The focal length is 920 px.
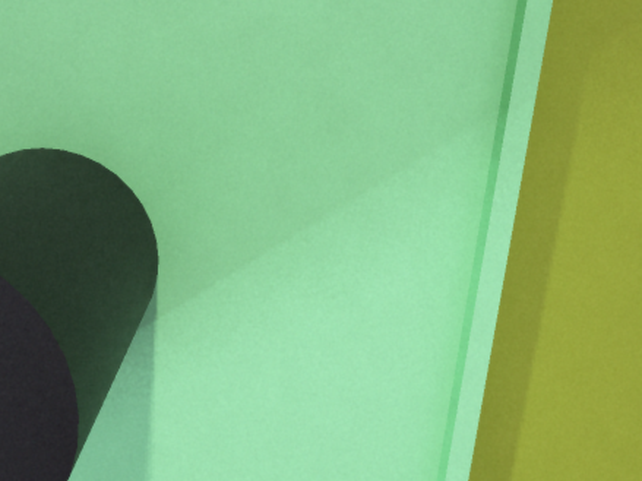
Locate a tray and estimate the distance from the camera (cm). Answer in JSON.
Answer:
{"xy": [182, 67], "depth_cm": 19.9}

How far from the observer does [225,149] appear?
0.669ft

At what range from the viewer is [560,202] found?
21.3 cm

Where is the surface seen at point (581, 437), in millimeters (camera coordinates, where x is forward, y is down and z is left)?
(227, 48, -63)

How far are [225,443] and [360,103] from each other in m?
0.087

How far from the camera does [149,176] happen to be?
20.4 centimetres

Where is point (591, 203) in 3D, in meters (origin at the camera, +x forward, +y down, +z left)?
(0.214, -0.008, -0.062)

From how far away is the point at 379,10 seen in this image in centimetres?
19.9

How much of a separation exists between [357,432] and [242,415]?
1.10 inches

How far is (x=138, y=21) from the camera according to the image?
197 millimetres

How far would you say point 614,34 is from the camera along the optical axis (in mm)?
205

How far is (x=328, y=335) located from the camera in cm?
21.5

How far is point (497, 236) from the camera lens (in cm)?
20.3
